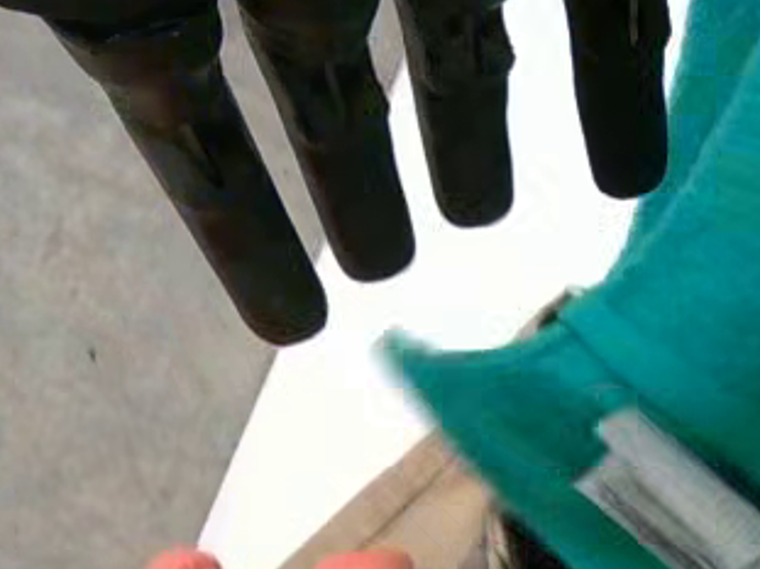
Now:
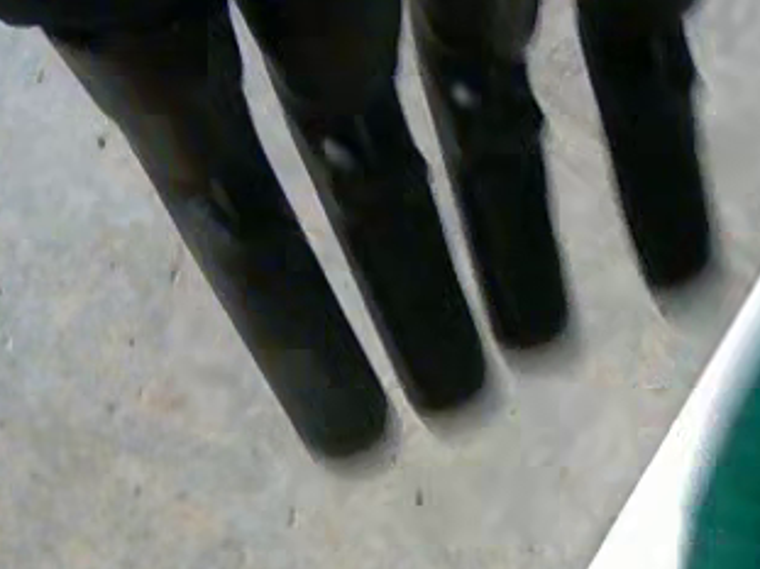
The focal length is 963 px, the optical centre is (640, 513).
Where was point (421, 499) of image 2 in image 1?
[94, 354]
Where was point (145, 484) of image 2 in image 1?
out of view
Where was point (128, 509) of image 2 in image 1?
out of view
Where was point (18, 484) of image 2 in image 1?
out of view
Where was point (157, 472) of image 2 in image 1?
out of view
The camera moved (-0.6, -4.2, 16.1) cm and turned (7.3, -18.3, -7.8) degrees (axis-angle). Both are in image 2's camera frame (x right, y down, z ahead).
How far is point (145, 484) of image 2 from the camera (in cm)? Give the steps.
Same point in image 1: out of view, so can't triangulate
Estimated depth ≈ 47.6 cm
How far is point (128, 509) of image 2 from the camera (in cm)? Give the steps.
Same point in image 1: out of view, so can't triangulate
Estimated depth ≈ 47.5 cm
